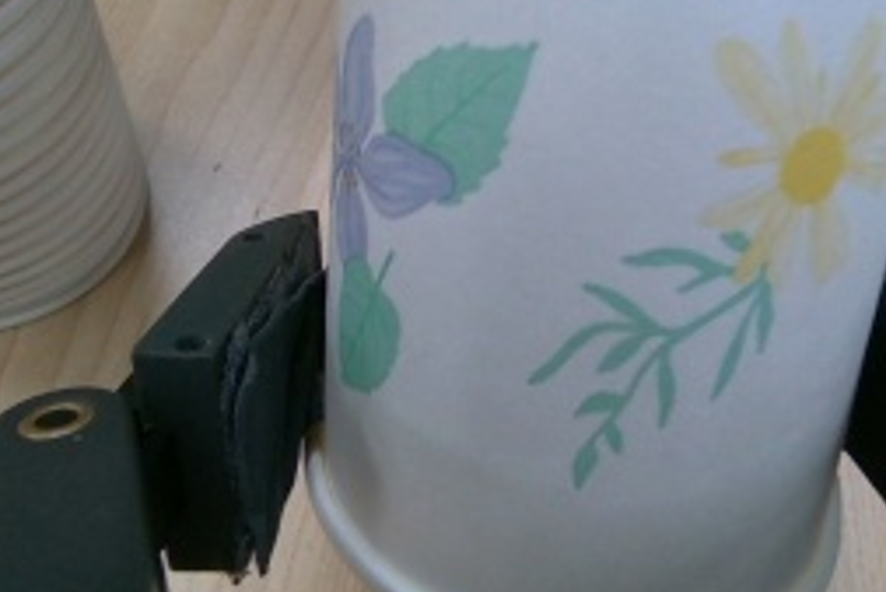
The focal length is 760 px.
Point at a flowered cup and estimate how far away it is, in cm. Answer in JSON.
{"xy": [646, 5], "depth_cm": 5.3}
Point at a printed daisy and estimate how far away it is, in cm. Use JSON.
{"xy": [821, 120], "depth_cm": 5.8}
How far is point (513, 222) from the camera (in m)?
0.061
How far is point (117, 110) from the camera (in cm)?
16.0
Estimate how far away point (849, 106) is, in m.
0.058
